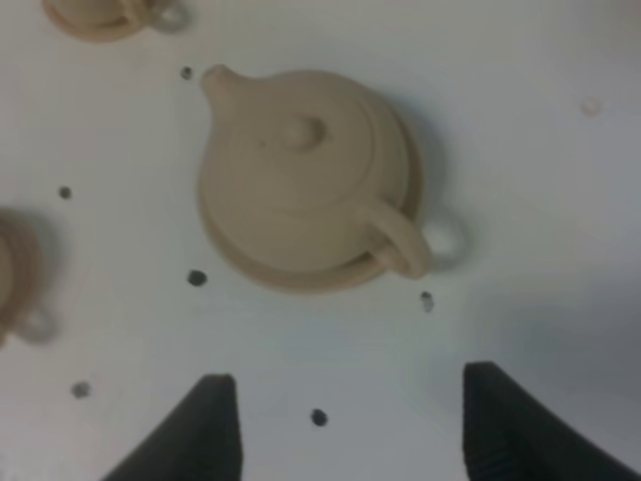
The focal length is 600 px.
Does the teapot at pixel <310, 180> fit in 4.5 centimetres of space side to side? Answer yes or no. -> no
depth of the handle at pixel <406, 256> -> Estimated at 9.0 inches.
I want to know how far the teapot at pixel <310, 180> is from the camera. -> Maybe 8.8 inches.
